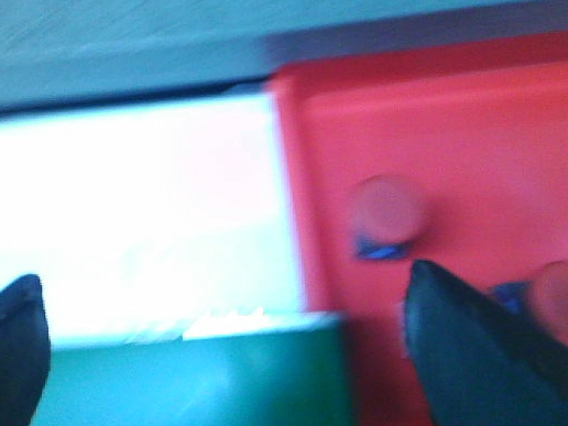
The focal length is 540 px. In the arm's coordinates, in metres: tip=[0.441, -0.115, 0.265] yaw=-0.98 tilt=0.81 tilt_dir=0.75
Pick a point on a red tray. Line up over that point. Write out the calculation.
Red tray: pixel (470, 119)
Spot straight below the gripper: (289, 366)
Error right in the image ≈ 0.129 m
Error up in the image ≈ 0.155 m
Image right, in the arm's axes = (cos(yaw), sin(yaw)) = (cos(-0.98), sin(-0.98)) = (0.557, -0.830)
Image up, in the arm's axes = (-sin(yaw), cos(yaw)) = (0.830, 0.557)
Move = error right × image right + error up × image up = 0.129 × (0.557, -0.830) + 0.155 × (0.830, 0.557) = (0.201, -0.021) m
Target = tip + move = (0.441, -0.115) + (0.201, -0.021) = (0.642, -0.136) m
Length of the move = √(0.201² + (-0.021)²) = 0.202 m
Lined up already (within 0.02 m)? 0.202 ≥ 0.02, so no
